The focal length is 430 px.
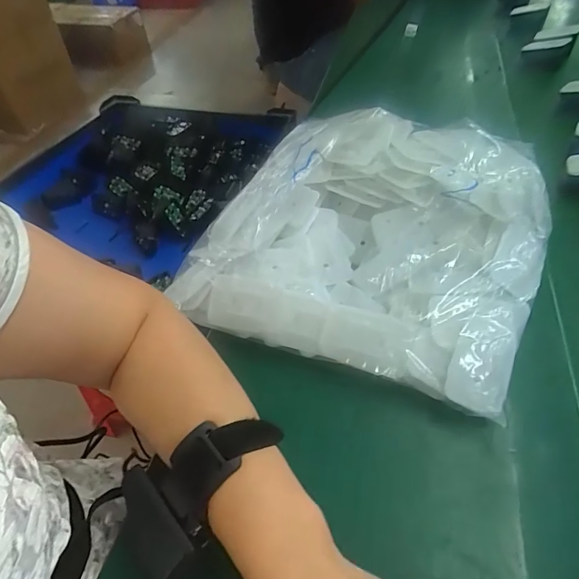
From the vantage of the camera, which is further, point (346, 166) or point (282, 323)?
point (346, 166)

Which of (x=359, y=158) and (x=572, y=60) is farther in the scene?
(x=572, y=60)

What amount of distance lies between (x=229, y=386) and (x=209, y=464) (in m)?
0.052

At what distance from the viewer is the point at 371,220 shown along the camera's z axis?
1.392 ft

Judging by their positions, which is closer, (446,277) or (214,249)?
(446,277)

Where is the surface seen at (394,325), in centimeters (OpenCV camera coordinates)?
(7.9, 2.7, 32.1)

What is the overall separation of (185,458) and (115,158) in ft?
2.556

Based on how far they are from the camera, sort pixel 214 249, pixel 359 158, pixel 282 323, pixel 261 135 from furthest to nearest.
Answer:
pixel 261 135 → pixel 359 158 → pixel 214 249 → pixel 282 323

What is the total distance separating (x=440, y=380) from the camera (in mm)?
309

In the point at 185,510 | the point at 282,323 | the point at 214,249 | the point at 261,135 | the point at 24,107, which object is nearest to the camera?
the point at 185,510

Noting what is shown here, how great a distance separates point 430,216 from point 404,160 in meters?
0.064

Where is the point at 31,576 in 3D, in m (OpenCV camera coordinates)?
(-0.102, 0.113, 0.169)

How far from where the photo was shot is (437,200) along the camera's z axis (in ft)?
1.256

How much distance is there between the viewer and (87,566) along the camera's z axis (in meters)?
0.275

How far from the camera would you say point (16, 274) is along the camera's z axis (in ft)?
0.678

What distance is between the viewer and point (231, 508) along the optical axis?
0.221m

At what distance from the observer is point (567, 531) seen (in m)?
0.255

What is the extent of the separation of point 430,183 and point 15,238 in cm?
33.6

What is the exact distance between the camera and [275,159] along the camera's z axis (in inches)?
18.28

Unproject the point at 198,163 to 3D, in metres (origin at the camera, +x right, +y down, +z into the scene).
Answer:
(-0.179, -0.249, 0.843)

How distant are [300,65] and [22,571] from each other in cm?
128.1

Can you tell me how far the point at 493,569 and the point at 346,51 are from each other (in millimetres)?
1043

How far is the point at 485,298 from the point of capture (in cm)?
33.1
